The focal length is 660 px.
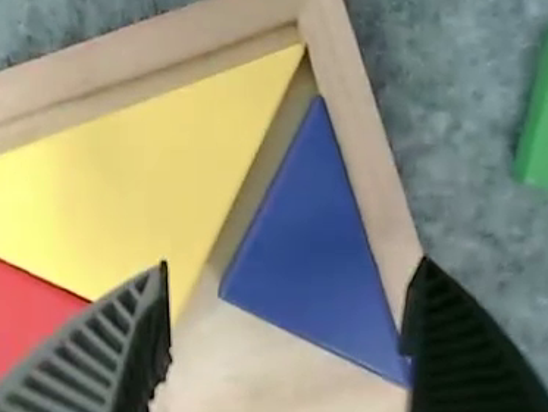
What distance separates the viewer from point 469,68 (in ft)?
0.500

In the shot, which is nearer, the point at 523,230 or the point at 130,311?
the point at 130,311

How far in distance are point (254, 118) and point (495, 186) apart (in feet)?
0.190

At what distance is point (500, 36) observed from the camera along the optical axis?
5.98 inches

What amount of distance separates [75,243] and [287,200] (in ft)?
0.161

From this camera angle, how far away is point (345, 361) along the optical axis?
0.159m

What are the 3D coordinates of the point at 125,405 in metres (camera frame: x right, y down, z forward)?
(-0.021, 0.029, 0.095)

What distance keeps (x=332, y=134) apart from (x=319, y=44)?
0.020 m

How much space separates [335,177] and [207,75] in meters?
0.037

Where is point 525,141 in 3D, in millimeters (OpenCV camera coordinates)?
(55, -14, 150)

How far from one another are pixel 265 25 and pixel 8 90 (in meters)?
0.058

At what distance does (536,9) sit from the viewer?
15.2 centimetres

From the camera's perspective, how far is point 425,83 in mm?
152

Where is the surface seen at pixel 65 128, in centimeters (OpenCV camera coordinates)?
(-4.6, -1.7, 14.6)

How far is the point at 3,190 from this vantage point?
14.6 cm

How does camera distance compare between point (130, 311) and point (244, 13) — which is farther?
point (244, 13)

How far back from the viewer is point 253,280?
6.03 inches

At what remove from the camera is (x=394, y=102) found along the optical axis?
0.501 ft

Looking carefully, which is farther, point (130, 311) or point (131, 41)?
point (131, 41)

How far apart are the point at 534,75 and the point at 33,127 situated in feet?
0.371

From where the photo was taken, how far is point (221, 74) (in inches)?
5.70
